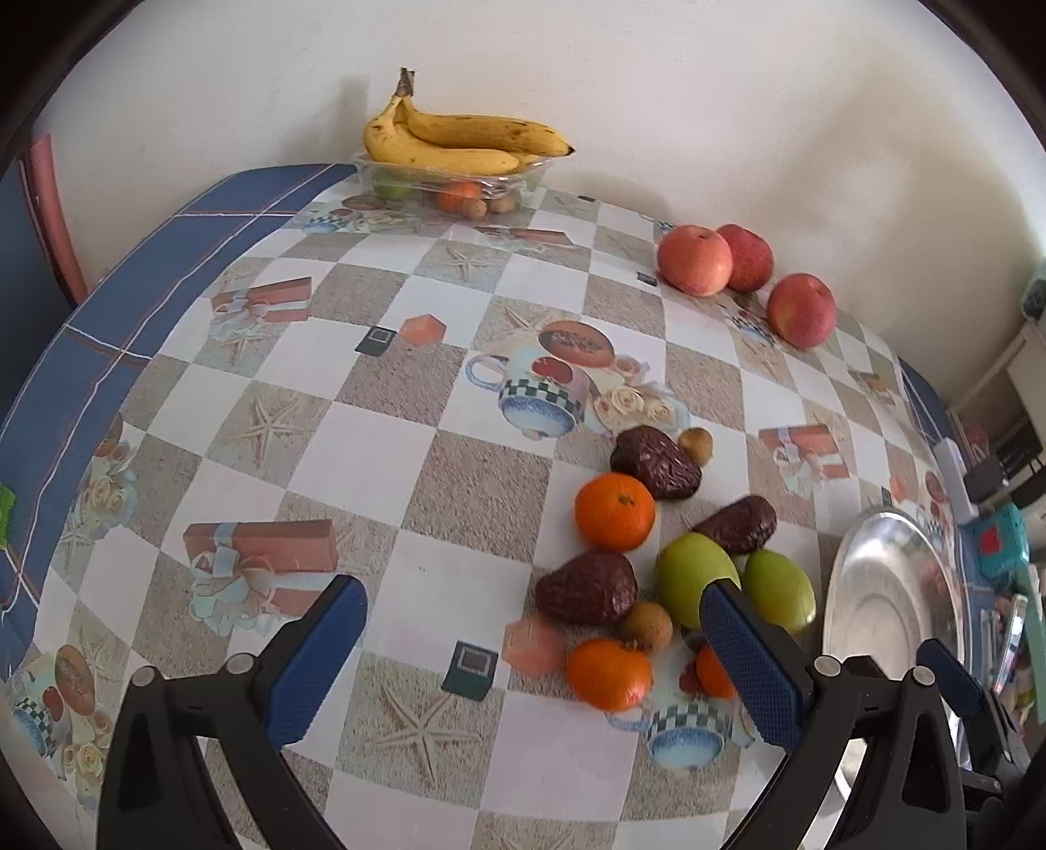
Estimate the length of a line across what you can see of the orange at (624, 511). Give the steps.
Actual size ≈ 3.8 cm
Endpoints: (574, 511), (655, 511)
Size in pixels = 655 − 574 = 81 px
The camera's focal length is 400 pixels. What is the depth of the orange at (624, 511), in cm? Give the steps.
Distance from the camera = focal length × actual size ÷ size in pixels = 400 × 3.8 ÷ 81 = 18.8 cm
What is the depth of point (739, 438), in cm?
25.3
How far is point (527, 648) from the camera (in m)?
0.167
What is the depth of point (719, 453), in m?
0.244
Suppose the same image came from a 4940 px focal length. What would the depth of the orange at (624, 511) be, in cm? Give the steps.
Distance from the camera = focal length × actual size ÷ size in pixels = 4940 × 3.8 ÷ 81 = 231.8 cm
